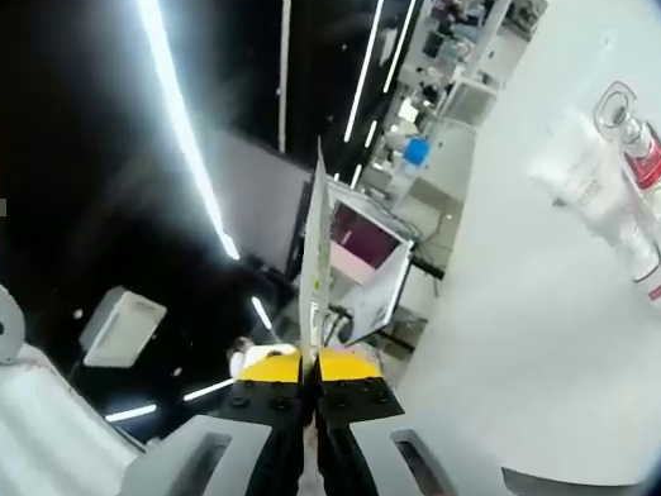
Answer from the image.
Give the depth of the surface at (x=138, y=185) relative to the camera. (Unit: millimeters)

1857 millimeters

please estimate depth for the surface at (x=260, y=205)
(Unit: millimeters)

806 millimeters

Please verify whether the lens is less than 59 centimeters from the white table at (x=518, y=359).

Yes

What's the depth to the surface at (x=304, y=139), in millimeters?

4071 millimeters

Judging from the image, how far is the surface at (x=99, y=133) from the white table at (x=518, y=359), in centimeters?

236.9 centimeters

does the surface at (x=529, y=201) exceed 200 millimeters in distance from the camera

Yes

